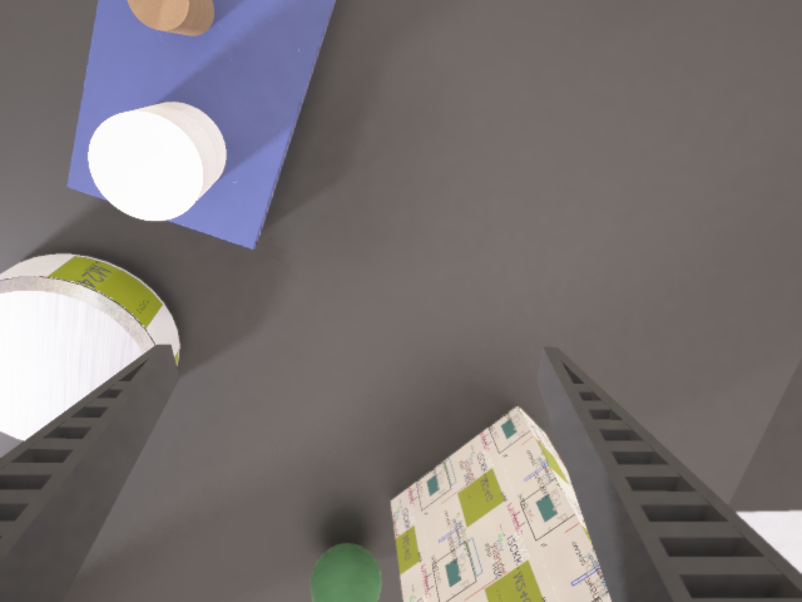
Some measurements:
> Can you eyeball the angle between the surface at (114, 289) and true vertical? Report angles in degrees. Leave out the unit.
0
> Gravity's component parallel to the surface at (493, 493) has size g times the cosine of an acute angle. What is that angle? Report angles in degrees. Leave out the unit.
0
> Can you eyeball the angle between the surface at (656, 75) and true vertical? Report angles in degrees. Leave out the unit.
90
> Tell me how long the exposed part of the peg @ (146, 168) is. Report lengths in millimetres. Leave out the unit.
38
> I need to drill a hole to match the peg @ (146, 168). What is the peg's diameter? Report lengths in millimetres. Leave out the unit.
33
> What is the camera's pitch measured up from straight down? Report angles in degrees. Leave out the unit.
26
